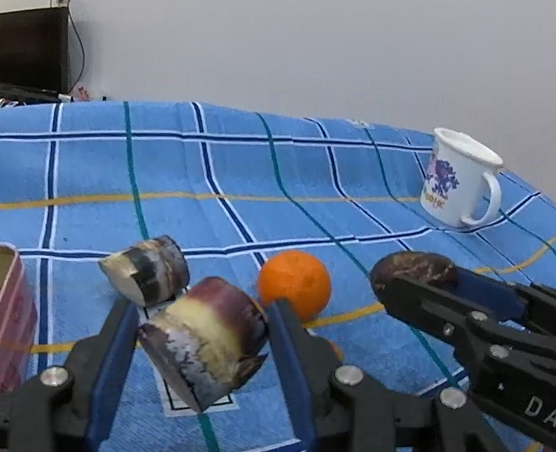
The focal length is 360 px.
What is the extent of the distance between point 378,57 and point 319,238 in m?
1.129

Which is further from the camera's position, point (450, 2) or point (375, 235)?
point (450, 2)

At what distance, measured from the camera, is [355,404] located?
0.073 meters

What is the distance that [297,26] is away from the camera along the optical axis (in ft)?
3.960

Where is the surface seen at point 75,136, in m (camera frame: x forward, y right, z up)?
(0.306, -0.197, 0.090)

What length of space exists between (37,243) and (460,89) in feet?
4.539

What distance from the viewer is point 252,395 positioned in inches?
6.78

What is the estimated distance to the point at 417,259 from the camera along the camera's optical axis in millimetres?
168

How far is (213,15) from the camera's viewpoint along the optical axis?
1246mm

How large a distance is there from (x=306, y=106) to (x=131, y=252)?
1.261m

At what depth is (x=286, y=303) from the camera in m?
0.116

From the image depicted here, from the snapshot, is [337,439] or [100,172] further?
[100,172]

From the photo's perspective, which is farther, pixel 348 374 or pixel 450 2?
pixel 450 2

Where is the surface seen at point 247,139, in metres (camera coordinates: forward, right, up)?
(0.388, -0.032, 0.095)

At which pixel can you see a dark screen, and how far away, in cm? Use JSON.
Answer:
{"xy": [25, 53], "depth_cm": 133.7}

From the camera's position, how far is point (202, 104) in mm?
388

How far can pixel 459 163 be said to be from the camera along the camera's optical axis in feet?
1.239

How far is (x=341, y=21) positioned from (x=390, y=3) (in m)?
0.203
